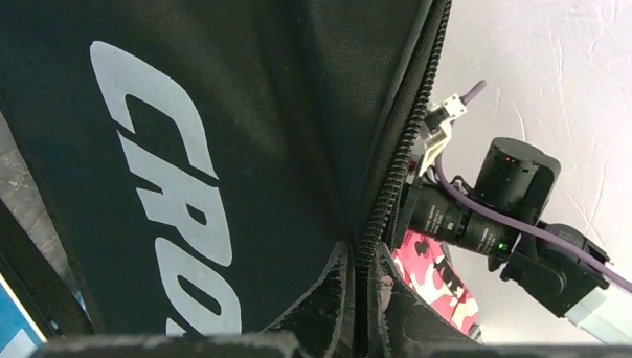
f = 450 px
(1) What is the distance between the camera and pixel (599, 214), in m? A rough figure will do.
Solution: 0.67 meters.
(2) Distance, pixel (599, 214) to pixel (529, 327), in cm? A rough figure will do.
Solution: 26 centimeters.
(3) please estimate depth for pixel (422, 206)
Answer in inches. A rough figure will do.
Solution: 17 inches.
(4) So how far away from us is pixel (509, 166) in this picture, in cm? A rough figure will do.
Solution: 40 centimeters.
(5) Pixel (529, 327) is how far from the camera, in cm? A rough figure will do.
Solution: 79 centimeters.
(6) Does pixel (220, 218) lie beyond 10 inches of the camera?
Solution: No.
